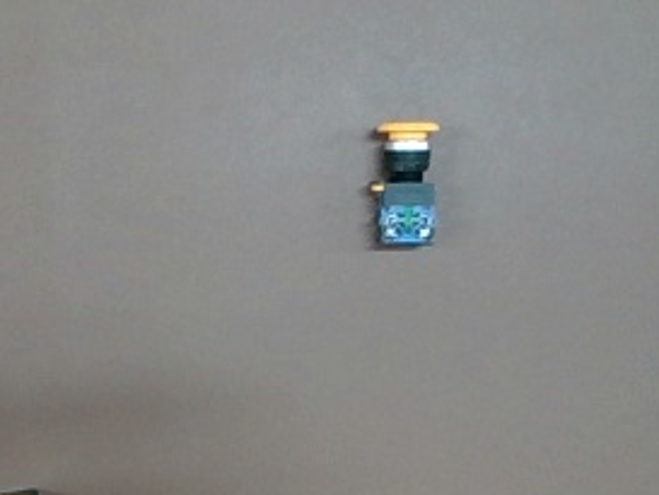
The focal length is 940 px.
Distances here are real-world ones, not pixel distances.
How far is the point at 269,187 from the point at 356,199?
0.189ft

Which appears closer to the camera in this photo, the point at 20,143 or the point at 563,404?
the point at 20,143

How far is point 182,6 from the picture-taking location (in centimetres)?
61.4

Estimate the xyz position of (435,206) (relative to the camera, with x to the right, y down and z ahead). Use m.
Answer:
(0.068, -0.026, 0.634)

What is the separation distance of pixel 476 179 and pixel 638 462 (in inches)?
8.78

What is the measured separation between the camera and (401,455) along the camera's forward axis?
2.089ft

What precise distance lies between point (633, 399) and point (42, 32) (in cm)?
46.2

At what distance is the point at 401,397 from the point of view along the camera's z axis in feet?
2.086

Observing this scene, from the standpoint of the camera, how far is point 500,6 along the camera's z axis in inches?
24.96

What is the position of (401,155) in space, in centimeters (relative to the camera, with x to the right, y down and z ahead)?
(4.4, -5.6, 60.7)

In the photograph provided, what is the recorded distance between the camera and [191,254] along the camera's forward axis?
619 millimetres

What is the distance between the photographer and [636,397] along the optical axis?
65.1 cm

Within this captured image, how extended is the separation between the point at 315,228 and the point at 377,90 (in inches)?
3.82

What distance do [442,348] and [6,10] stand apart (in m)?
0.363

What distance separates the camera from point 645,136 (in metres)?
0.646

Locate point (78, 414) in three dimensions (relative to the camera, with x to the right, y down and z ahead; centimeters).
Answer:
(-17.1, 11.3, 61.4)

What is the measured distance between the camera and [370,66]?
62.7cm

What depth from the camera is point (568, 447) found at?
0.648m

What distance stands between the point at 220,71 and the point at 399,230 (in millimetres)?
155
